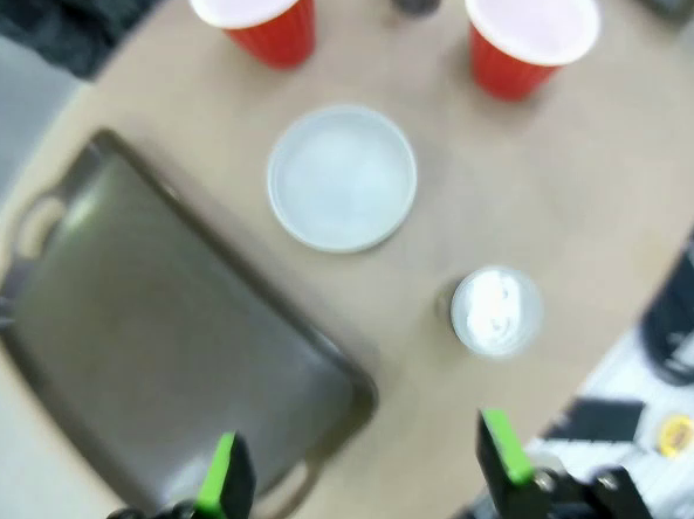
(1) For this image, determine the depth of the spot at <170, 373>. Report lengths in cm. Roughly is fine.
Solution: 35 centimetres
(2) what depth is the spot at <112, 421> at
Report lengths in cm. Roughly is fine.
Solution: 35 centimetres
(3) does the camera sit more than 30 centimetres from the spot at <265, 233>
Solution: Yes
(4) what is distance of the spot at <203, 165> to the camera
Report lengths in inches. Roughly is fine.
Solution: 14 inches
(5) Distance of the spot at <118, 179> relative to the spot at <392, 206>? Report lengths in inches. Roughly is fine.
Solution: 10 inches
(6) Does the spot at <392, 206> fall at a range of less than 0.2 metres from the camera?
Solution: No
